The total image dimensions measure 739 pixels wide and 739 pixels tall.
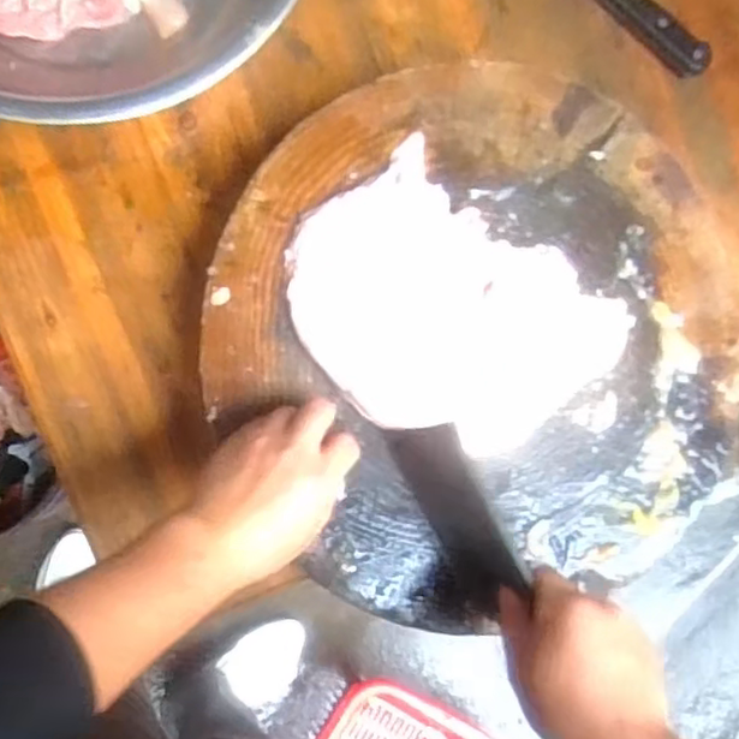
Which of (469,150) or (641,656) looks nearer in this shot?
(641,656)

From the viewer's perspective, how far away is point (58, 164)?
0.644m

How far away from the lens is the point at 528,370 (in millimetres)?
608

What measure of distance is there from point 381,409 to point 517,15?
1.233 ft

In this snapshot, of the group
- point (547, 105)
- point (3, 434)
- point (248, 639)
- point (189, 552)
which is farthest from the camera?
point (248, 639)

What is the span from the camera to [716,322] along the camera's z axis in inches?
25.40

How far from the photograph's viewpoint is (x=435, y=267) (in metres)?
0.589

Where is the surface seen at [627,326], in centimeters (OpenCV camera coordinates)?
(18.9, -2.8, 62.1)

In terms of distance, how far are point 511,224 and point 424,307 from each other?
96mm

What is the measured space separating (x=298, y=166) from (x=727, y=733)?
129.5 centimetres

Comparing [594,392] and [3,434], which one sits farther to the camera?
[3,434]

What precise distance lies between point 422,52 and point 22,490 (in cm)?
70.8

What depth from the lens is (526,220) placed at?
0.628 meters

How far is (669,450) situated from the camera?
63.2 centimetres

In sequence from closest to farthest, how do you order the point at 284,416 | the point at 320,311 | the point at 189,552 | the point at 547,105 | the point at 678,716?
1. the point at 189,552
2. the point at 284,416
3. the point at 320,311
4. the point at 547,105
5. the point at 678,716

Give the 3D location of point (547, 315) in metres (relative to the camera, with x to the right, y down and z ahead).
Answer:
(0.128, -0.036, 0.610)

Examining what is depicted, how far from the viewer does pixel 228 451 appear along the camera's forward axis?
1.642 feet

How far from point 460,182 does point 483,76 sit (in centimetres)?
7.7

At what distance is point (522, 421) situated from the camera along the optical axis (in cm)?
61.0

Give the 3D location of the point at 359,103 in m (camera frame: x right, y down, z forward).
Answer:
(-0.010, -0.186, 0.608)

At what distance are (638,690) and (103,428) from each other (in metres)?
0.436

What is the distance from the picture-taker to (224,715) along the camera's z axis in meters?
1.029

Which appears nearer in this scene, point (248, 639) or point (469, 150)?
point (469, 150)
